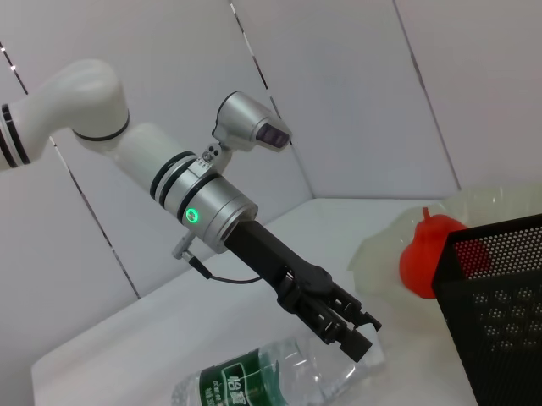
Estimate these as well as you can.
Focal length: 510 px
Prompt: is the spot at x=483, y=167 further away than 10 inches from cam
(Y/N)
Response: Y

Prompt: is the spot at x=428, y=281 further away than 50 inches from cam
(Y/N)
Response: N

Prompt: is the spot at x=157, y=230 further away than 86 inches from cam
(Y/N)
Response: N

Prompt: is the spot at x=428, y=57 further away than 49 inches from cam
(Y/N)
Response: N

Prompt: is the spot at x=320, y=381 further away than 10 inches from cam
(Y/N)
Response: Y

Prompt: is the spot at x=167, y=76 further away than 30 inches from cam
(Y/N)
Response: Y

